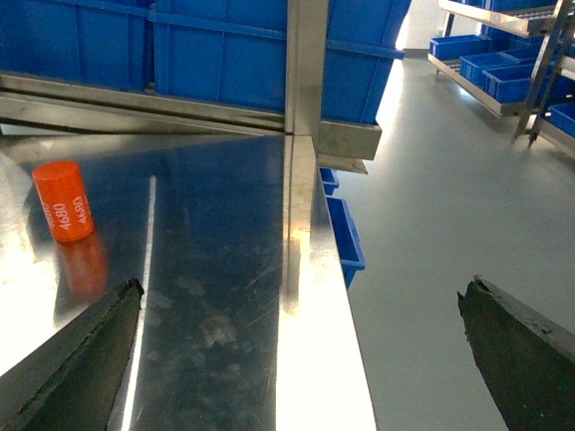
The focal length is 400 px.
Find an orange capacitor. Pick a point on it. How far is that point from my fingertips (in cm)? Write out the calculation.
Where the fingertips would meet: pixel (298, 291), depth ~ 10.1 cm
Orange capacitor: pixel (58, 179), depth ~ 41.8 cm
Forward = object depth - fingertip depth = 41.8 - 10.1 = 31.7 cm
Right of the fingertips ~ -22.3 cm
Down from the fingertips ~ -4.5 cm
Straight-line distance = sqrt(forward**2 + right**2 + down**2) = sqrt(31.7**2 + (-22.3)**2 + (-4.5)**2) = 39.0 cm
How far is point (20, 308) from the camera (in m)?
0.369
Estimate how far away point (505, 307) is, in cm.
8.3
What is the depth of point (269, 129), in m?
0.773
